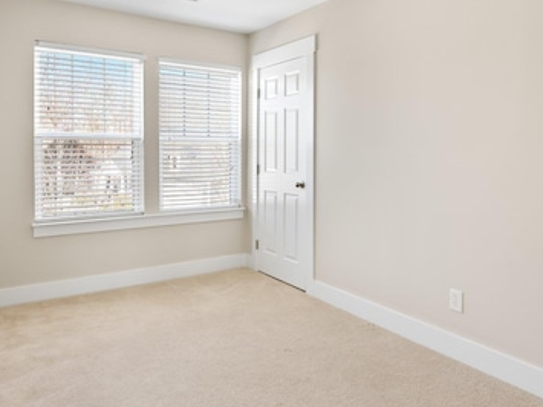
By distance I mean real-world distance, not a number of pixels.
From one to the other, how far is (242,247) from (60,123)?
221cm

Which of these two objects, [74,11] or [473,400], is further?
[74,11]

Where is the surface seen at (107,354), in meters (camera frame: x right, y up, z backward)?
(-1.03, -0.93, -2.90)

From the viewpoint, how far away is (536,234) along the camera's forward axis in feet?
8.06

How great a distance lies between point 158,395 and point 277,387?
2.07 feet

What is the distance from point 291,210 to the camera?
423 cm

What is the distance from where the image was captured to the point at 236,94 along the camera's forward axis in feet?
15.4

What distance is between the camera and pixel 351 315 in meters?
3.58

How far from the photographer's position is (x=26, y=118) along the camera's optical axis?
3594 mm

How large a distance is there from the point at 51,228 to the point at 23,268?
0.38 meters

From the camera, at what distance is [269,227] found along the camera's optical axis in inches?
179

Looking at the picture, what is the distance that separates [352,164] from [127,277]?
7.55 feet

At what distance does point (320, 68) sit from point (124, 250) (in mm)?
2420

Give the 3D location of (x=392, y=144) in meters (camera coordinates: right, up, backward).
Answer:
(0.86, 0.43, -3.20)

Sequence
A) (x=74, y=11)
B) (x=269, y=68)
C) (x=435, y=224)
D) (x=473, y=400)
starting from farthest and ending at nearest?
1. (x=269, y=68)
2. (x=74, y=11)
3. (x=435, y=224)
4. (x=473, y=400)

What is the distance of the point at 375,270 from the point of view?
11.2 ft

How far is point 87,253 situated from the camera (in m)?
4.00

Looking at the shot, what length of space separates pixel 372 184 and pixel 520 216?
1.09 metres

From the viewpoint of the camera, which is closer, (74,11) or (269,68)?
(74,11)

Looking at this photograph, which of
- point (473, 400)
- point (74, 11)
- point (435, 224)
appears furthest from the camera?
point (74, 11)

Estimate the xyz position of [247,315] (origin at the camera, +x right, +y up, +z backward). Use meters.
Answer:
(-0.19, -0.85, -3.55)

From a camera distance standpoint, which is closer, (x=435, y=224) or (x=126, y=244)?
(x=435, y=224)

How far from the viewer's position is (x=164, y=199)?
4369 millimetres
